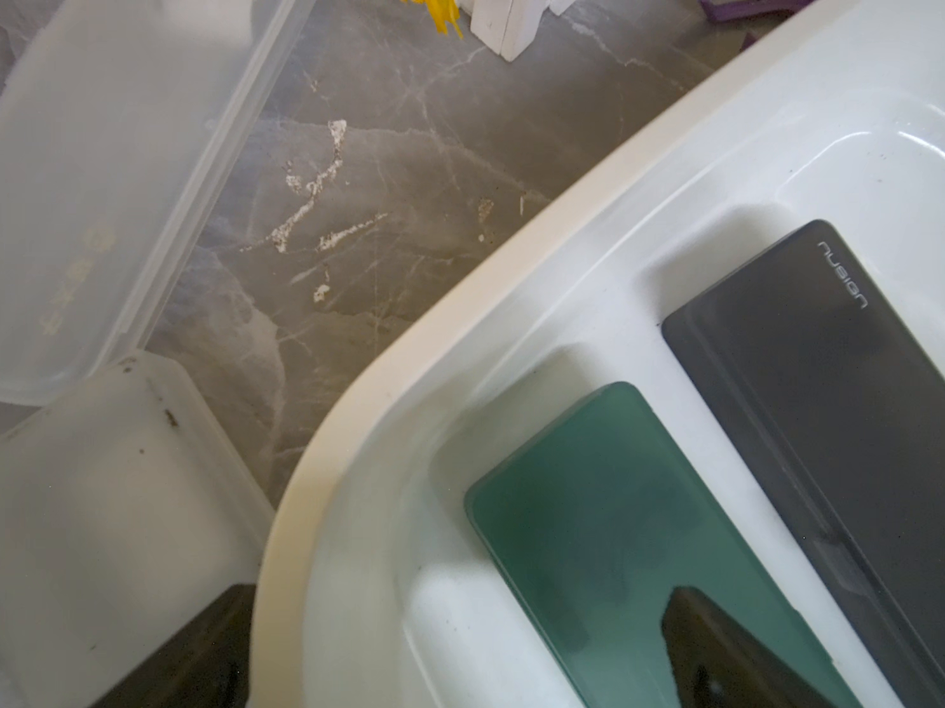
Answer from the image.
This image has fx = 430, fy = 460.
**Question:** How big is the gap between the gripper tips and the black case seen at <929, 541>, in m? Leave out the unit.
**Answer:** 0.168

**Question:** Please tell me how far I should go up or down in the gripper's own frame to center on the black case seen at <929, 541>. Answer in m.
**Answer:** 0.026 down

